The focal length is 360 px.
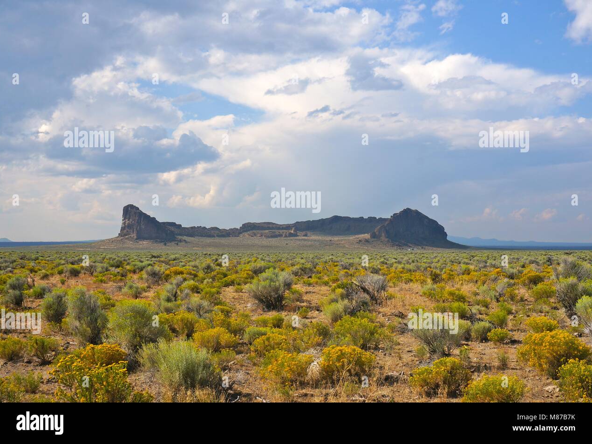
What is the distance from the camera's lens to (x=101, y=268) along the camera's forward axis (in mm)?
24320

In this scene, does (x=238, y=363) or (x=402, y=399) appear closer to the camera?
(x=402, y=399)

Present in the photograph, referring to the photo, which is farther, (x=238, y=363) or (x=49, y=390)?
(x=238, y=363)

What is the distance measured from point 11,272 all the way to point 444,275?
83.7 ft

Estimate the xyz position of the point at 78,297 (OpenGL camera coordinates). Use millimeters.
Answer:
(-5503, -1916, -9129)

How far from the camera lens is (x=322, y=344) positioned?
8218mm

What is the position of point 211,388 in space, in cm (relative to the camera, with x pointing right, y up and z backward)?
(-132, -261, -564)

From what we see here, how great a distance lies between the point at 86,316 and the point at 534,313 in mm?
12454

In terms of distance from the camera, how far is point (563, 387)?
5251mm

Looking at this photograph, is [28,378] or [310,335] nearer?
[28,378]

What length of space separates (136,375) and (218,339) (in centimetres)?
187

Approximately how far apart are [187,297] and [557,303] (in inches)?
505

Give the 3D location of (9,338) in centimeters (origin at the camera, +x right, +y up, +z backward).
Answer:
(-609, -248, -766)

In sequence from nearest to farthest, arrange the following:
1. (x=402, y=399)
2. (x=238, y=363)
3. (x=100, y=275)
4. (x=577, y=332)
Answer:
(x=402, y=399), (x=238, y=363), (x=577, y=332), (x=100, y=275)

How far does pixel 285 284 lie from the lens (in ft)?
47.2

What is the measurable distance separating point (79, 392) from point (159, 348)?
2.26 metres

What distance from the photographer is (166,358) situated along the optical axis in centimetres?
586

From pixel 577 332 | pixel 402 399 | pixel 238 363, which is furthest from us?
pixel 577 332

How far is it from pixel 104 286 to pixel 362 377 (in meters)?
16.1

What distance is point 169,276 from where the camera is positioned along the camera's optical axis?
19355 millimetres

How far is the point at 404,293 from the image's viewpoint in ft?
49.3

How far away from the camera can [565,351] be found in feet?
20.5

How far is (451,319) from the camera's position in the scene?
973 cm
